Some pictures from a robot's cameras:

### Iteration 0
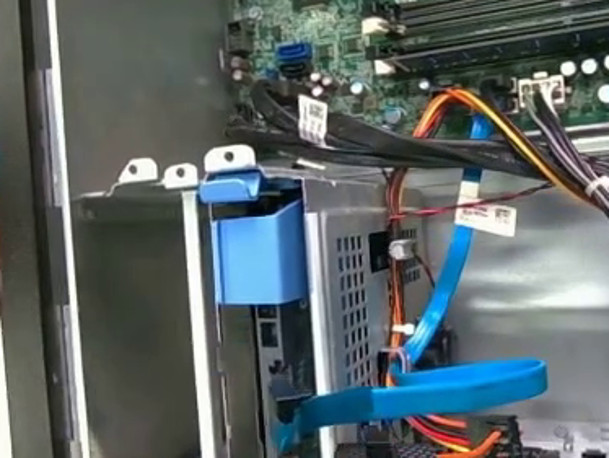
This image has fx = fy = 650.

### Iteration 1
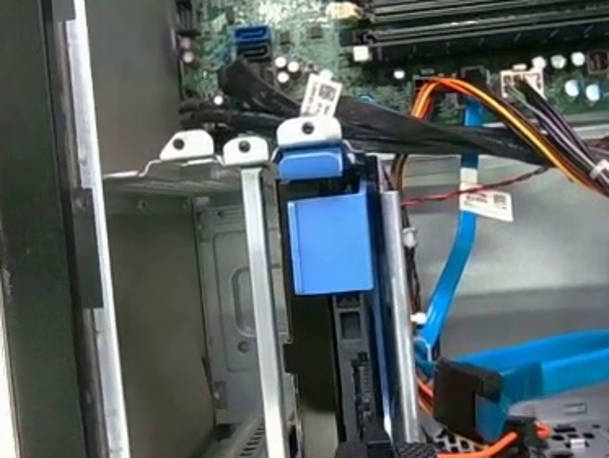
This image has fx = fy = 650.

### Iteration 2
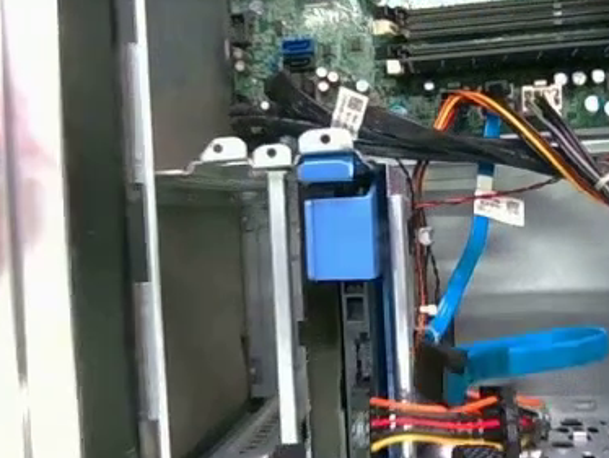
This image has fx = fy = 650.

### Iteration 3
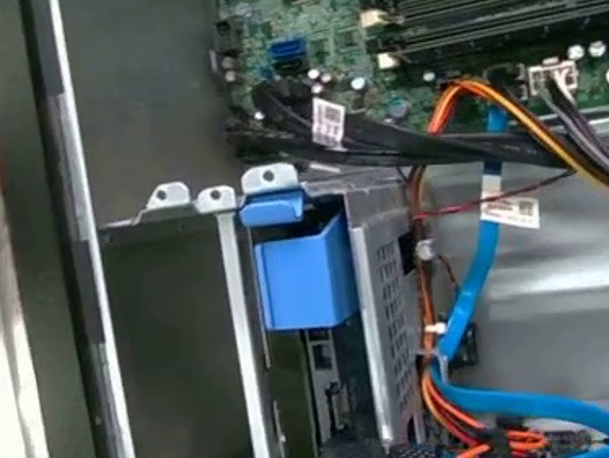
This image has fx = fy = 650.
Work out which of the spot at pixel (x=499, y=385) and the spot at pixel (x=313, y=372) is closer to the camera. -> The spot at pixel (x=313, y=372).
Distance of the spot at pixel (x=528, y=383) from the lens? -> 12.8 in.
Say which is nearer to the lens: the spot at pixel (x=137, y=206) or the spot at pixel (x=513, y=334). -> The spot at pixel (x=137, y=206).
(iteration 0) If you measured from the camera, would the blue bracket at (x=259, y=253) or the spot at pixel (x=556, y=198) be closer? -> The blue bracket at (x=259, y=253).
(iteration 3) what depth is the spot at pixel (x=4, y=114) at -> 7.9 in.
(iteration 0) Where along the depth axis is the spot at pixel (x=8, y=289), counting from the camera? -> 8.5 in.
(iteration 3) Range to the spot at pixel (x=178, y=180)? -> 11.1 in.
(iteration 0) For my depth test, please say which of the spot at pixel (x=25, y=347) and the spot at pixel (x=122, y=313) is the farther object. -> The spot at pixel (x=122, y=313).
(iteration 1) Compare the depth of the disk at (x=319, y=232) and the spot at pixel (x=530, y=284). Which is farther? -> The spot at pixel (x=530, y=284).
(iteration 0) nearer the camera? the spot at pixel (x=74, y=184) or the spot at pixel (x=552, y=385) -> The spot at pixel (x=74, y=184).
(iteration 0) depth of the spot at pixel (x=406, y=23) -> 12.2 in.
